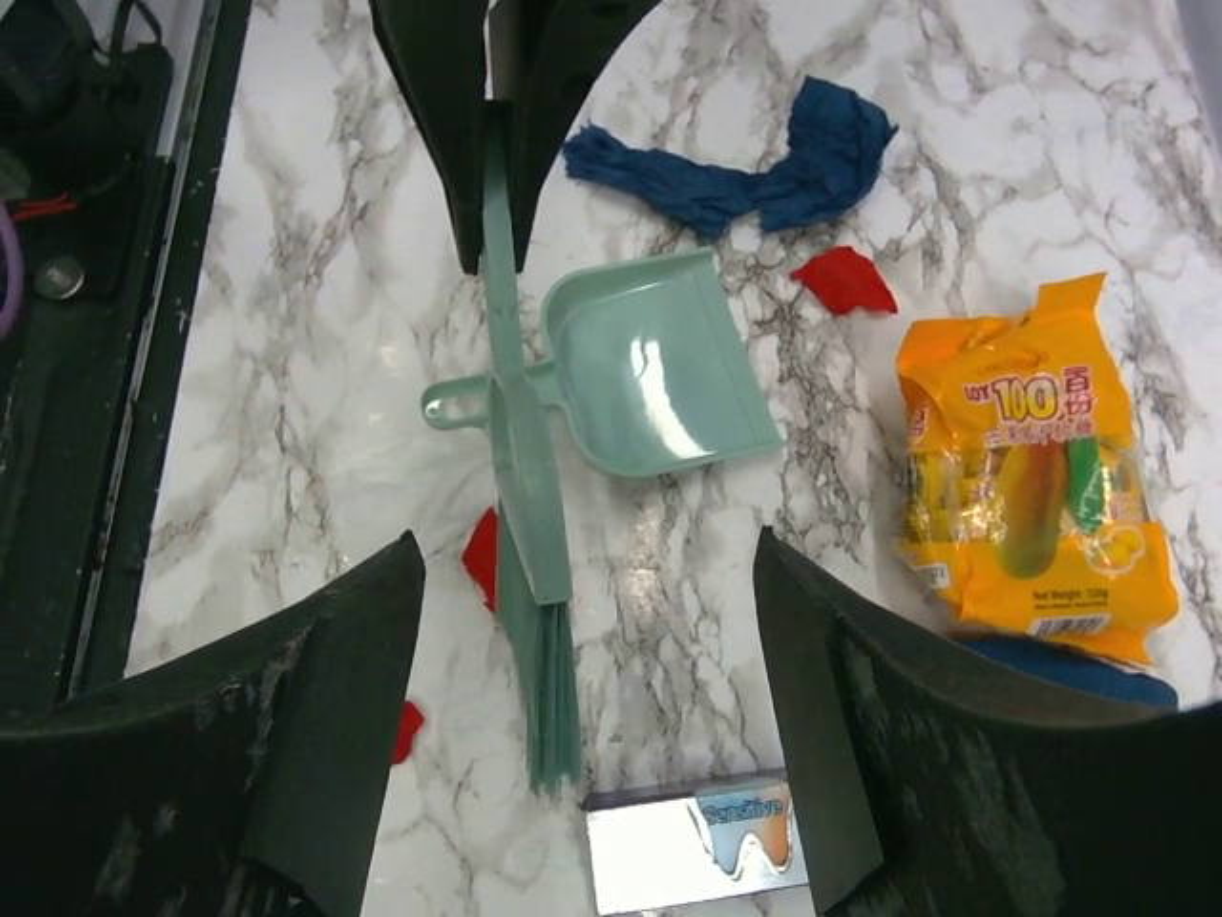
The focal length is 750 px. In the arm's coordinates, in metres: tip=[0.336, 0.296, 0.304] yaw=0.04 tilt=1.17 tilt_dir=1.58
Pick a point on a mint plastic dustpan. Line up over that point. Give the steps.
Mint plastic dustpan: at (646, 373)
Where the gripper would land: (582, 595)
Offset right in the image ~ 0.043 m
Offset up in the image ~ 0.168 m
Image right, in the arm's axes = (cos(yaw), sin(yaw)) = (cos(0.04), sin(0.04)) = (0.999, 0.040)
Image up, in the arm's axes = (-sin(yaw), cos(yaw)) = (-0.040, 0.999)
Move = offset right * image right + offset up * image up = 0.043 * (0.999, 0.040) + 0.168 * (-0.040, 0.999) = (0.036, 0.170) m
Goal = tip + move = (0.336, 0.296) + (0.036, 0.170) = (0.372, 0.466) m
Length of the move = sqrt(0.036**2 + 0.170**2) = 0.174 m
Lined up before moving (within 0.02 m)? 0.174 >= 0.02, so no
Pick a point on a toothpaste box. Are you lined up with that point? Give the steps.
Toothpaste box: at (715, 839)
Where the gripper would land: (582, 595)
Offset right in the image ~ 0.066 m
Offset up in the image ~ -0.094 m
Image right, in the arm's axes = (cos(yaw), sin(yaw)) = (cos(0.04), sin(0.04)) = (0.999, 0.040)
Image up, in the arm's axes = (-sin(yaw), cos(yaw)) = (-0.040, 0.999)
Move = offset right * image right + offset up * image up = 0.066 * (0.999, 0.040) + (-0.094) * (-0.040, 0.999) = (0.070, -0.091) m
Goal = tip + move = (0.336, 0.296) + (0.070, -0.091) = (0.406, 0.205) m
Length of the move = sqrt(0.070**2 + (-0.091)**2) = 0.115 m
Lined up (within 0.02 m)? 0.115 >= 0.02, so no
